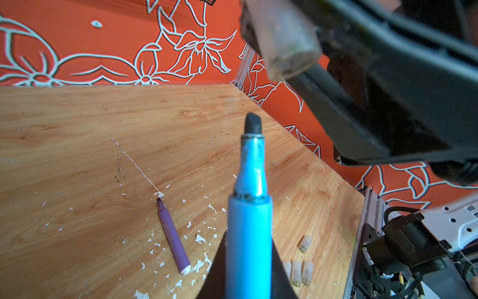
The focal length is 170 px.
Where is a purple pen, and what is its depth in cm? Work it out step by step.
Position in the image: (178, 250)
Endpoints: (157, 200), (187, 273)
Span in pixels = √((187 - 157)² + (273 - 200)²) = 79 px
Physical span ≈ 12.0 cm
Distance from the camera = focal length · physical span / span in pixels = 170 · 12.0 / 79 = 25.8 cm
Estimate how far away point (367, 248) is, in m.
0.389
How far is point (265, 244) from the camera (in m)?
0.053
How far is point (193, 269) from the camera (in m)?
0.253
